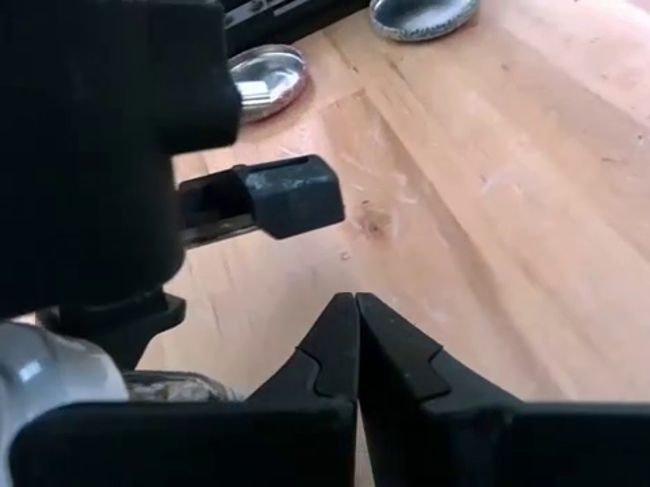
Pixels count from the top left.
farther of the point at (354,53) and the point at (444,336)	point at (354,53)
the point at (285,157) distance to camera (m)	0.22
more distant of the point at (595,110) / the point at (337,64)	point at (337,64)
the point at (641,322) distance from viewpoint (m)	0.14
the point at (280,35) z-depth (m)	0.27
